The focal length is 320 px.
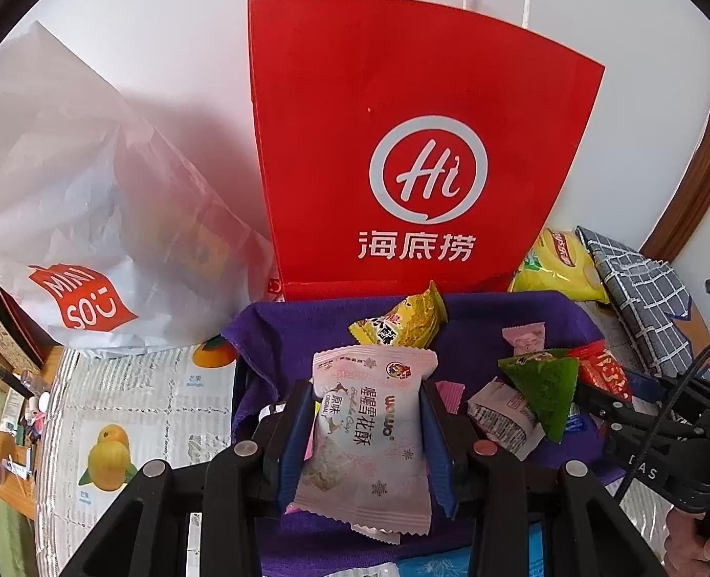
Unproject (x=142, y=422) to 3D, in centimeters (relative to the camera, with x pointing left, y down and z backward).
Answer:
(18.9, 11.4, -21.3)

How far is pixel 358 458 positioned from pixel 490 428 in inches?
6.51

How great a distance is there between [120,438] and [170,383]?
75 mm

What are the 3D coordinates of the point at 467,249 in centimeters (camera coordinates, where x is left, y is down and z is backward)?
(-9.3, -3.3, -24.8)

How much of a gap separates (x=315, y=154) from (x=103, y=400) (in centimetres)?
29.3

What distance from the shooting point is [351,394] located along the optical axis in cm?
10.6

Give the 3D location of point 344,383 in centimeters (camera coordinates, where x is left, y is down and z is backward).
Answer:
(0.4, 3.4, -10.9)

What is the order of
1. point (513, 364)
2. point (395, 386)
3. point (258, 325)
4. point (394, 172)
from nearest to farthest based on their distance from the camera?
point (395, 386) → point (394, 172) → point (513, 364) → point (258, 325)

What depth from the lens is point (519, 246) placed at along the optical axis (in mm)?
248

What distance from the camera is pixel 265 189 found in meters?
0.197

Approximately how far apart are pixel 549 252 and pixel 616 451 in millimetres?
278

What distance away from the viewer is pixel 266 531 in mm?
159

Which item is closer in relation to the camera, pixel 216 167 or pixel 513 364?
pixel 513 364

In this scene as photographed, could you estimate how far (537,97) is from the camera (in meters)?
0.151

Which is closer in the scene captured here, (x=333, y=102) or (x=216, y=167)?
(x=333, y=102)

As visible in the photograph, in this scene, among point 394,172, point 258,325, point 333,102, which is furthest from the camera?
point 258,325

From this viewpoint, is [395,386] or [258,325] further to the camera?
[258,325]

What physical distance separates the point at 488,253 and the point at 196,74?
0.985 feet

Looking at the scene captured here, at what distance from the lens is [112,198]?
0.140m

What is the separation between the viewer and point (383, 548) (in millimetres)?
148

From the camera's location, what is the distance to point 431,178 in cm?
20.1

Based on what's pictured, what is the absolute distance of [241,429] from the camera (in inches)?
7.32

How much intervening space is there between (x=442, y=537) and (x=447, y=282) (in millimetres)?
210
